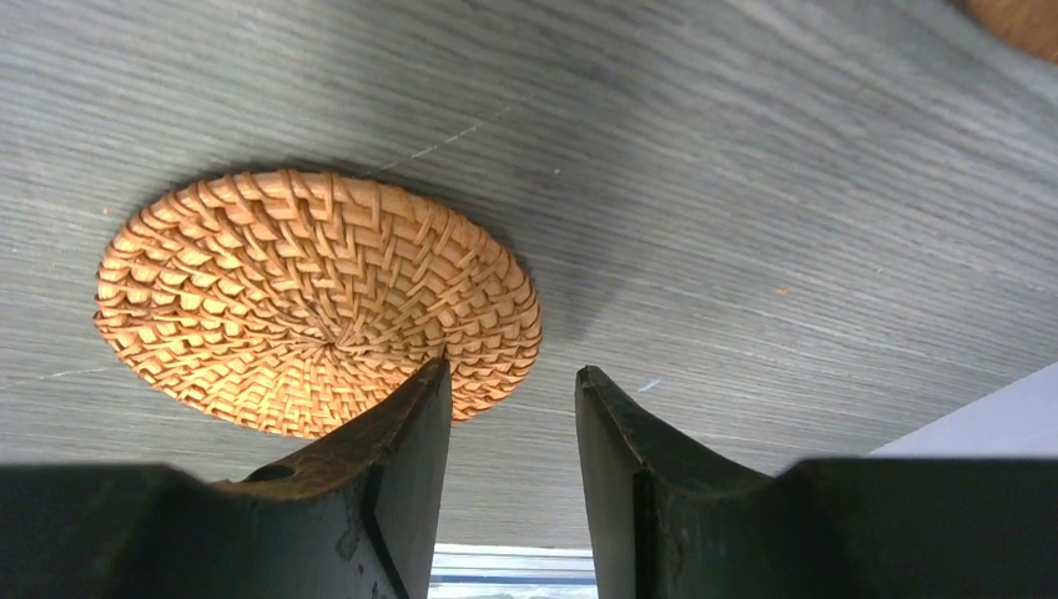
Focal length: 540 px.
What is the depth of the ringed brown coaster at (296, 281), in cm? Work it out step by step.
Real size ≈ 10.0 cm
Opposite edges: (99, 291), (539, 320)
Apparent size = √((539 − 99)² + (320 − 291)²) = 441 px
Depth = focal length × real size ÷ apparent size = 540 × 10.0 ÷ 441 = 12.2 cm
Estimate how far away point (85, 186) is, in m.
0.103
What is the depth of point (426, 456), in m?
0.105
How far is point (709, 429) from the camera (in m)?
0.215
